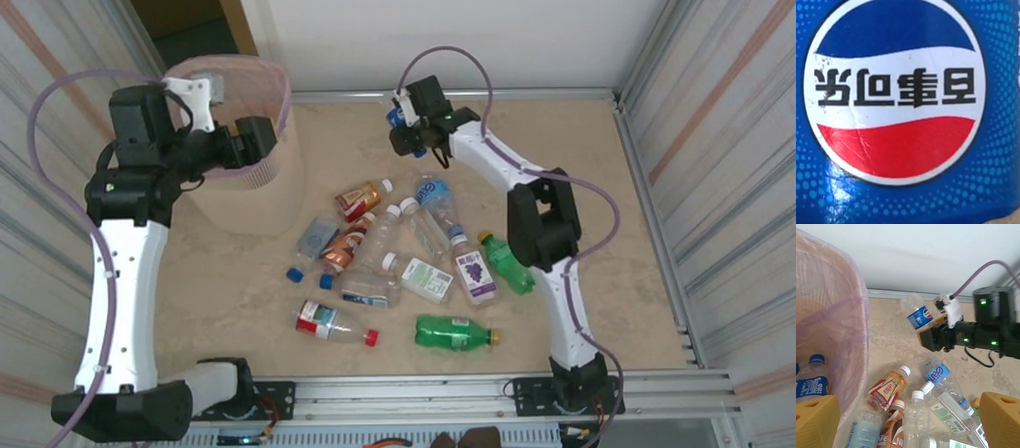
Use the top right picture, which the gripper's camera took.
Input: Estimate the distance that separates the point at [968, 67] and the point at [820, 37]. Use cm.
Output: Straight line: 2 cm.
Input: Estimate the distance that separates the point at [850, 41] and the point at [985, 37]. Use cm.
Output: Straight line: 2 cm.
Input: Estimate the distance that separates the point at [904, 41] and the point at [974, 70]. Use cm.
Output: Straight line: 1 cm.
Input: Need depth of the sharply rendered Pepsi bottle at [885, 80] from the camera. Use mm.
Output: Maybe 51 mm.
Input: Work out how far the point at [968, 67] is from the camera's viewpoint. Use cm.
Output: Roughly 5 cm from the viewpoint.
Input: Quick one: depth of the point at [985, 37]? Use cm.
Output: It's about 5 cm away.
